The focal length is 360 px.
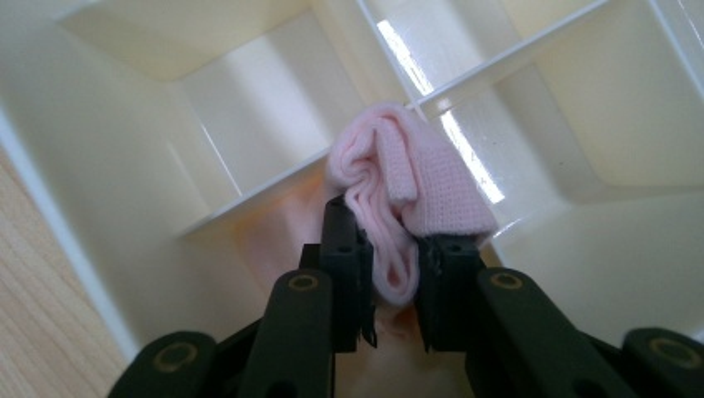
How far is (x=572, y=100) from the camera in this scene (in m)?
0.124

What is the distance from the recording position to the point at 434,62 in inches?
5.19

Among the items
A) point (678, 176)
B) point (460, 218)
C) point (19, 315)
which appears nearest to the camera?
point (460, 218)

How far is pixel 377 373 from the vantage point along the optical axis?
13.2 centimetres

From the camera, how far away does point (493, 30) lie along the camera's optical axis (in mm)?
133

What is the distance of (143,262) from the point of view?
0.221ft

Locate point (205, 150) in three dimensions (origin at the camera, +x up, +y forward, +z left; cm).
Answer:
(1.7, 12.8, 5.2)

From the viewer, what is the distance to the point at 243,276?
11.7cm

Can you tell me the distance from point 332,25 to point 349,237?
78 mm

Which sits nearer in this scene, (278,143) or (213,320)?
(213,320)

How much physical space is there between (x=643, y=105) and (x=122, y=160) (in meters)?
0.137

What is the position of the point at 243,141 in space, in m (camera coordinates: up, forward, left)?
(0.021, 0.130, 0.039)

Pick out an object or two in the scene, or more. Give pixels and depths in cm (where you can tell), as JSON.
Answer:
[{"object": "dividers", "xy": [268, 189], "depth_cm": 8.9}, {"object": "folded pink cloth", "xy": [402, 186]}]

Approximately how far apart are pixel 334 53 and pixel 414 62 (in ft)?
0.096

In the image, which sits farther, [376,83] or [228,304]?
[376,83]

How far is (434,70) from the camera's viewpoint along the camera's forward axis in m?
0.132

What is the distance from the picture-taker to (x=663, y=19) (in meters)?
0.088

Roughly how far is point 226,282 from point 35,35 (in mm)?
70
